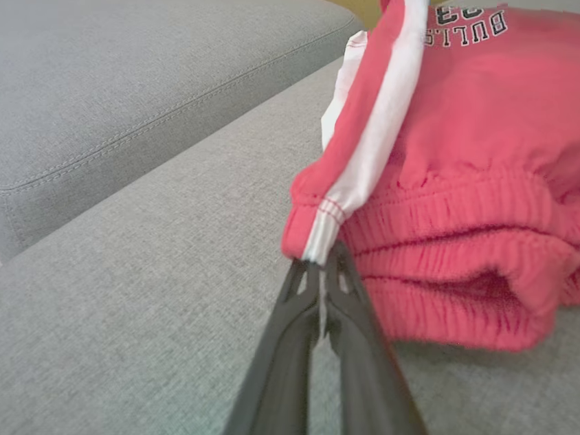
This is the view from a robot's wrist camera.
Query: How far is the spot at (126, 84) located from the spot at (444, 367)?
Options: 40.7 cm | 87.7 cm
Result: 40.7 cm
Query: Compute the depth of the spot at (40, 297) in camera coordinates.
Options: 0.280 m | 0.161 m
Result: 0.161 m
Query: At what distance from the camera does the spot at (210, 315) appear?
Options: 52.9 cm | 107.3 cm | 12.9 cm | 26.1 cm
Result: 12.9 cm
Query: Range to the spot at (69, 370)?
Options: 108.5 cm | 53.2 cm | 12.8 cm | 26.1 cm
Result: 12.8 cm
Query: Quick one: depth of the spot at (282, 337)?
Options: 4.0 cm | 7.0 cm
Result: 7.0 cm
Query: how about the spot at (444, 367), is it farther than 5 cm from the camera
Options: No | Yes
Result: Yes
